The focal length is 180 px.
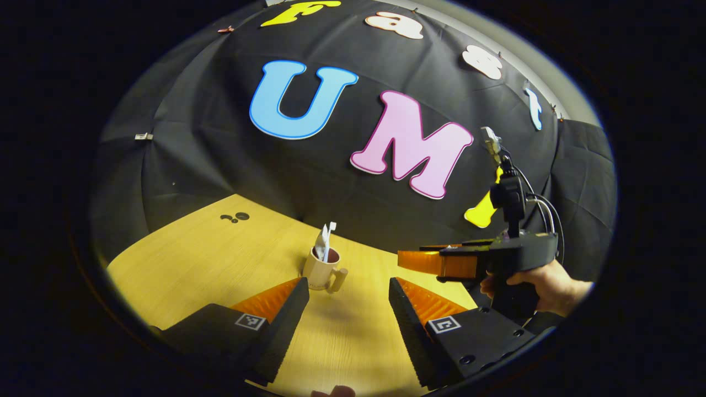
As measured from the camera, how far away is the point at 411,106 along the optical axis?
0.45 meters

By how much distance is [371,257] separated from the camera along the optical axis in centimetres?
65.0

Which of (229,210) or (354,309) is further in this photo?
(229,210)

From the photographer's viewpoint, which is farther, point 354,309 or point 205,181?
point 205,181

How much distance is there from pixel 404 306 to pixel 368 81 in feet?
1.97

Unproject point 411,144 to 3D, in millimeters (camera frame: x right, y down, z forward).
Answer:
(184, -205, 509)

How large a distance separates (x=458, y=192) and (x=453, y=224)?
6.37 inches

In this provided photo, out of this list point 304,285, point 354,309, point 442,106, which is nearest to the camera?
point 304,285

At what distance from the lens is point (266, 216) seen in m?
0.64

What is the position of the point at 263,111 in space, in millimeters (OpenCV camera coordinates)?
(-300, -344, 463)

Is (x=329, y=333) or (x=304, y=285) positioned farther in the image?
(x=329, y=333)

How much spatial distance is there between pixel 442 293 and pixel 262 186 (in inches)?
33.36

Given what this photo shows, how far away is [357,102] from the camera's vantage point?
0.46 meters

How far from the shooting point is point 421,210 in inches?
24.51

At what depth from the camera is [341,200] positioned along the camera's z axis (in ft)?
2.08

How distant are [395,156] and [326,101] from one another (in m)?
0.29

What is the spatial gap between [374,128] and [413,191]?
10.62 inches

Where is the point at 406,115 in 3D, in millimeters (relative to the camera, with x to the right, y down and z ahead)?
(166, -303, 467)

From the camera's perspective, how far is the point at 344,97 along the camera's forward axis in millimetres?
452

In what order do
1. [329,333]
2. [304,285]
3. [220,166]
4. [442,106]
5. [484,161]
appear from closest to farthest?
[304,285], [329,333], [442,106], [484,161], [220,166]

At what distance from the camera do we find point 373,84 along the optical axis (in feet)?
1.41

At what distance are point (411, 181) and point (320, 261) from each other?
404mm

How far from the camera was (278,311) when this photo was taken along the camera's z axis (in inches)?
3.24
